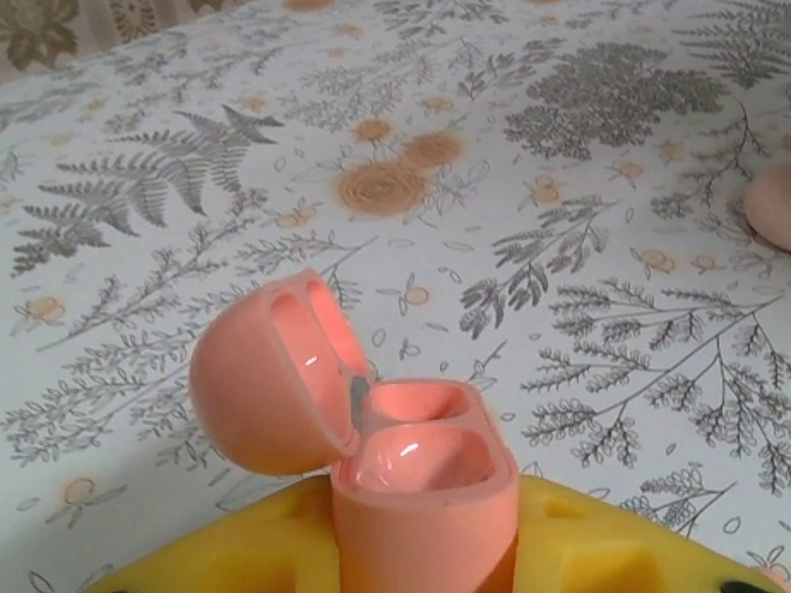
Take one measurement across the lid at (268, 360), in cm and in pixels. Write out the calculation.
Physical span ≈ 2.0 cm
Edges: (238, 300), (322, 467)
Span in pixels = √((322 − 238)² + (467 − 300)²) = 187 px
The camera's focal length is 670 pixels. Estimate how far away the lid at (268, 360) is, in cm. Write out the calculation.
Depth = focal length × physical span / span in pixels = 670 × 2.0 / 187 = 7.2 cm
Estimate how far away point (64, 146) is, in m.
0.363
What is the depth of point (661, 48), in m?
0.431
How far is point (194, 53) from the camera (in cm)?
45.2
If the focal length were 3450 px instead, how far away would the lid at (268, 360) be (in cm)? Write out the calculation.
Depth = focal length × physical span / span in pixels = 3450 × 2.0 / 187 = 36.9 cm
